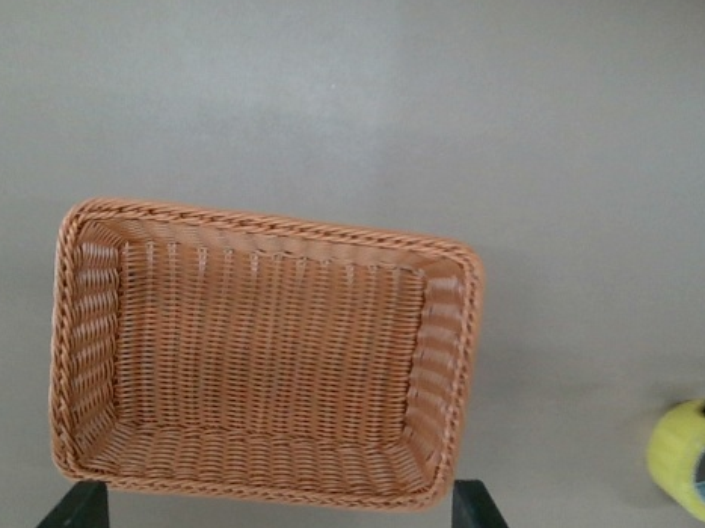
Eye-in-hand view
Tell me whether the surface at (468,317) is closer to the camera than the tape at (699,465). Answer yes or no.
Yes
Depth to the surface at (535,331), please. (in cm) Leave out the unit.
57.1
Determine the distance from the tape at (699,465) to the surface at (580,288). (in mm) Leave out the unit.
229
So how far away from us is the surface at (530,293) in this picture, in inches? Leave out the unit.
22.2
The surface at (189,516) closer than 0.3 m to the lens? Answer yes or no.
No
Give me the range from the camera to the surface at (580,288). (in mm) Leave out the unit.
569
